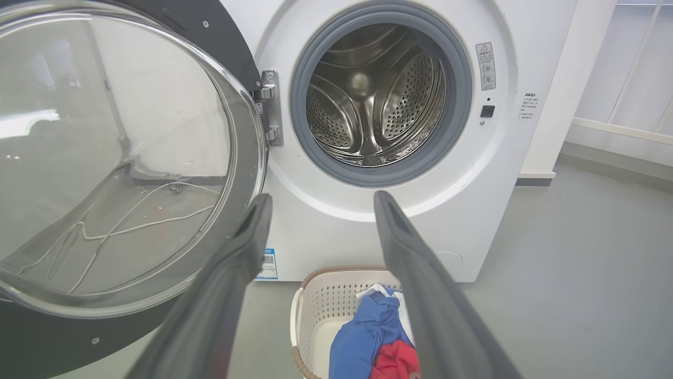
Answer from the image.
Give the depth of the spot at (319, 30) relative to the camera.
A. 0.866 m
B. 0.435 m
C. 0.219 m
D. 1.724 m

B.

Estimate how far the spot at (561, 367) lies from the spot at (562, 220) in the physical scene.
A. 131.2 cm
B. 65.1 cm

B.

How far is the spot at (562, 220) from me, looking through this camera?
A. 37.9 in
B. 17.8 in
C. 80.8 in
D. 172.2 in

A.

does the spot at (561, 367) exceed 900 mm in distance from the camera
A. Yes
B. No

B.

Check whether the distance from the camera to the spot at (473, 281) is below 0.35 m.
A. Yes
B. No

B.

